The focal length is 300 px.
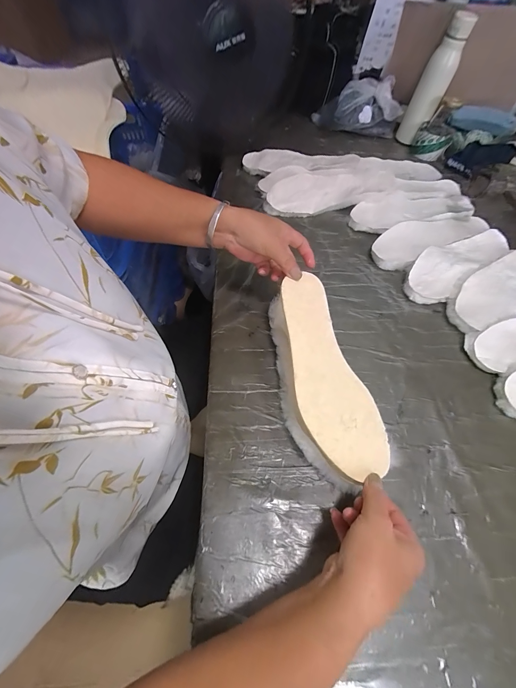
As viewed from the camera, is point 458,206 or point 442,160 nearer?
point 458,206

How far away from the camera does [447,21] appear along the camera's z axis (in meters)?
0.583

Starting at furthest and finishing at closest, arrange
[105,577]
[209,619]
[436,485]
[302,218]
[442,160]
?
1. [442,160]
2. [302,218]
3. [436,485]
4. [105,577]
5. [209,619]

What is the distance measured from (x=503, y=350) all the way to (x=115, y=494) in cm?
53.3

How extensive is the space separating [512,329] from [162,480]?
554 millimetres

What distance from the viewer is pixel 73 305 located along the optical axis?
0.242m

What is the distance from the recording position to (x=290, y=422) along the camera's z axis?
37.0cm

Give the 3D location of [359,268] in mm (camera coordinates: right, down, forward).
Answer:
(188, -139, 547)

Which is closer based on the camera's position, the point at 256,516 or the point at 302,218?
the point at 256,516

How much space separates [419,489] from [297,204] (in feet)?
1.819

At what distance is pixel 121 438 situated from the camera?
0.788 ft

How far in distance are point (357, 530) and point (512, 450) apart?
27.5 cm

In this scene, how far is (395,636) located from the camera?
280mm

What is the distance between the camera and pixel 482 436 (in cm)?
39.0

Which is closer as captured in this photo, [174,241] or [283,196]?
[174,241]

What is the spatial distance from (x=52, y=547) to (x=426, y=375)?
45.7 centimetres

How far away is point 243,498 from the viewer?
1.109ft

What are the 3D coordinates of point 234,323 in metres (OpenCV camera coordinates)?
(-0.036, -0.032, 0.465)

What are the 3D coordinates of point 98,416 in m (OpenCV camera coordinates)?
(-0.125, 0.057, 0.233)

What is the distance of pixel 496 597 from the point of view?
298 mm

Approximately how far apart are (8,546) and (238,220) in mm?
361

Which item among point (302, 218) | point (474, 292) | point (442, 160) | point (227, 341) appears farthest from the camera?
point (442, 160)

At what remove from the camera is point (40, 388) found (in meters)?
0.212
